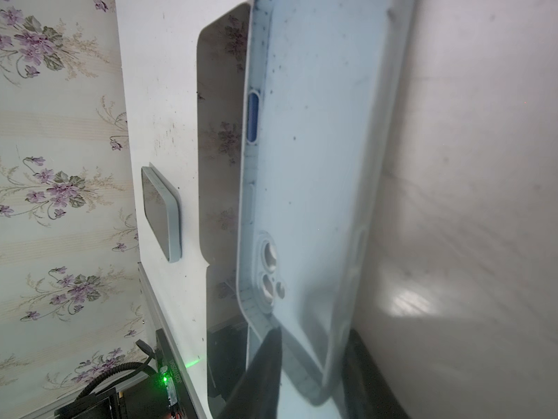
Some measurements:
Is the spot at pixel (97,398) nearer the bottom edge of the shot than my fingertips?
yes
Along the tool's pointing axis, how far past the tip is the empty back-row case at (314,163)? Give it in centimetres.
approx. 2.5 centimetres
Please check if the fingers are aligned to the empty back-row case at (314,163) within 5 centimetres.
no
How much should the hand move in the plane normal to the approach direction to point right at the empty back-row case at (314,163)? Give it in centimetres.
right 0.3 centimetres and up 6.1 centimetres
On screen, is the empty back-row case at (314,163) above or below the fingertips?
above
